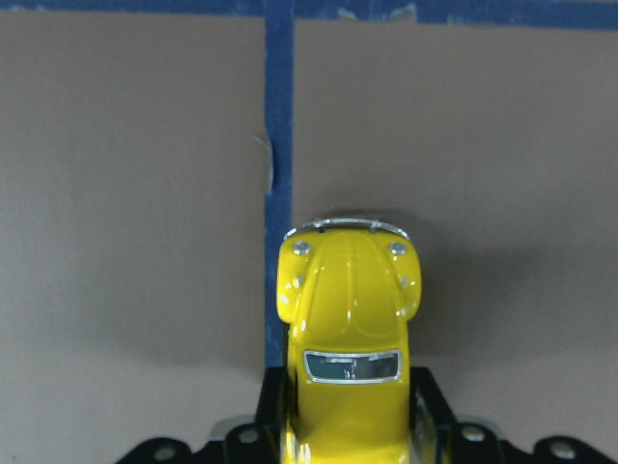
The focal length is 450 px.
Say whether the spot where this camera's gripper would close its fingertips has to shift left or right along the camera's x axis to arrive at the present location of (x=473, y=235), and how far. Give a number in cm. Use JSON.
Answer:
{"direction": "right", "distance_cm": 4.8}

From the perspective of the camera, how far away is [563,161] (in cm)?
16.5

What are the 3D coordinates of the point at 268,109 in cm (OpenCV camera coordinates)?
(-1.5, -4.4, 15.7)

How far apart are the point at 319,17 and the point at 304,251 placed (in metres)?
0.081

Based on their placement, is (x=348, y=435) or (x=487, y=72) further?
(x=487, y=72)

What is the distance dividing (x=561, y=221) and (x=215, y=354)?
0.460 ft

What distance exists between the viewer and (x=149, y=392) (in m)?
0.172

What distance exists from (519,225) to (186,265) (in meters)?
0.125

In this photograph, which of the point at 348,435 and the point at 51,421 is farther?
the point at 51,421

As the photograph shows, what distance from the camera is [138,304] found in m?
0.166

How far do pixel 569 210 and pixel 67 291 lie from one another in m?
0.189

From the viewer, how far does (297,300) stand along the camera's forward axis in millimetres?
136

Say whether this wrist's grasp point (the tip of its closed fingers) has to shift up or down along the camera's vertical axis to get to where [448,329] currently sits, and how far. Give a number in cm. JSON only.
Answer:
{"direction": "up", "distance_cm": 2.0}

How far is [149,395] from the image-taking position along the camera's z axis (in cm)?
17.2

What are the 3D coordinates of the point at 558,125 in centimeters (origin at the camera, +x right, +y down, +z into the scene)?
(9.0, -4.0, 16.3)

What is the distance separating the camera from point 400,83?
0.517 ft

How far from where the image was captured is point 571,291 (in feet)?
0.569

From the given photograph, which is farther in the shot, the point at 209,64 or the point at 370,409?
the point at 209,64

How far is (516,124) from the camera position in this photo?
162 millimetres

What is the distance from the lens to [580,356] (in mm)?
178

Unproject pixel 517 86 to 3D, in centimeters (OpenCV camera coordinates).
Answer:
(7.3, -5.3, 16.0)

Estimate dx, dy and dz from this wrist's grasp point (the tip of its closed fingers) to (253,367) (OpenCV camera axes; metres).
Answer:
(-0.035, -0.006, 0.012)

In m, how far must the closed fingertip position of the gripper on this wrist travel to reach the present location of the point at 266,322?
0.039

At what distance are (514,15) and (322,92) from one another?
0.237ft

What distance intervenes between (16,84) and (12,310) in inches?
3.18
